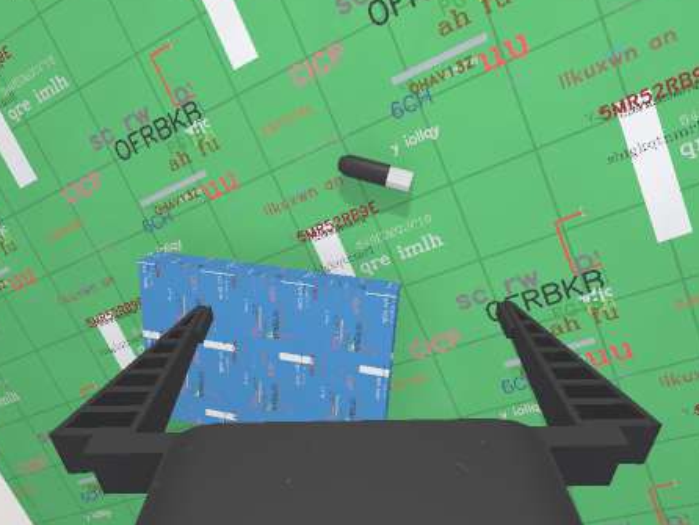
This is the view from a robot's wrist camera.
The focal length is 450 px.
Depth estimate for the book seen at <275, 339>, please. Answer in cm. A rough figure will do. Roughly 31 centimeters.
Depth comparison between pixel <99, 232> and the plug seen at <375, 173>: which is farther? The farther one is pixel <99, 232>.
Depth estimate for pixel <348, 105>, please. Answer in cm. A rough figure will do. It's roughly 28 centimeters from the lens.
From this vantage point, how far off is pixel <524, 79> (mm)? Somewhere near 257 millimeters.
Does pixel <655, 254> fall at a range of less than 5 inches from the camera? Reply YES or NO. NO
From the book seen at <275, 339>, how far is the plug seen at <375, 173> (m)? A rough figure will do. They're about 0.13 meters apart.
